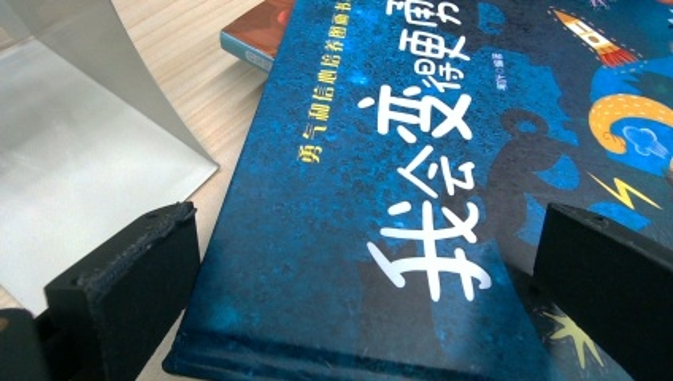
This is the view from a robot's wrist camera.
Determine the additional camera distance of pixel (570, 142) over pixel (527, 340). around 3.3 centimeters
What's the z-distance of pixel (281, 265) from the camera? around 8.3 centimeters
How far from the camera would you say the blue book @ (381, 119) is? around 11.0 centimeters
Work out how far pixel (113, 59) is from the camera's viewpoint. around 13.8 centimeters
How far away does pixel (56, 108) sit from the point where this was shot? around 16.5 centimeters
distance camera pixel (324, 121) around 10.7 centimeters
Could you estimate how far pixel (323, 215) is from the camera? around 9.1 centimeters
